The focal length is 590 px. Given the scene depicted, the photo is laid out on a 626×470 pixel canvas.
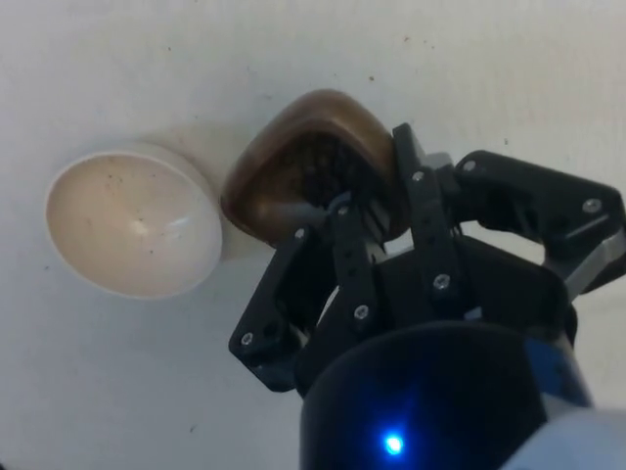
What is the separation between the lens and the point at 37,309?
0.527 metres

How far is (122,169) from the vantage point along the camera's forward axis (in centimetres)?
44.0

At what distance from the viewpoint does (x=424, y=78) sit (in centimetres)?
39.8

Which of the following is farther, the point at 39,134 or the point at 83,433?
the point at 83,433

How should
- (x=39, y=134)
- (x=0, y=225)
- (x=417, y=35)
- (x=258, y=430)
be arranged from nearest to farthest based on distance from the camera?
1. (x=417, y=35)
2. (x=39, y=134)
3. (x=0, y=225)
4. (x=258, y=430)

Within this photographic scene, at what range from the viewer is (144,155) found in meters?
0.373

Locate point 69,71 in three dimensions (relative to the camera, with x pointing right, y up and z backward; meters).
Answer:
(-0.165, 0.117, -0.405)

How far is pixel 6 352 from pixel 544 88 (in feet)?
1.673

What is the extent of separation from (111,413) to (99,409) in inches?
0.47

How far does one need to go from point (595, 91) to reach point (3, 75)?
0.398m

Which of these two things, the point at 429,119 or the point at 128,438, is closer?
the point at 429,119

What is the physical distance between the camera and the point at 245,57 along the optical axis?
395mm

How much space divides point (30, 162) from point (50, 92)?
60mm

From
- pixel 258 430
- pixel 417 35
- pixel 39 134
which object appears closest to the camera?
pixel 417 35

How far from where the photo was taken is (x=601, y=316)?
0.509 metres

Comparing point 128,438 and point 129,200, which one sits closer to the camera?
point 129,200

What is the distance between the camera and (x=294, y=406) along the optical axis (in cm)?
58.7

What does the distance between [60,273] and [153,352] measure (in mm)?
111

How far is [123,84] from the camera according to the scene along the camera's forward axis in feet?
1.339

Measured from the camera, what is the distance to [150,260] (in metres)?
0.464

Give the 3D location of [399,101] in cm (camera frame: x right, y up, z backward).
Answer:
(5.8, 9.9, -40.8)

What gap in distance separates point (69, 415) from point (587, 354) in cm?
50.1

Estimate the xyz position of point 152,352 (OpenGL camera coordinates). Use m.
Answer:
(-0.151, -0.099, -0.553)
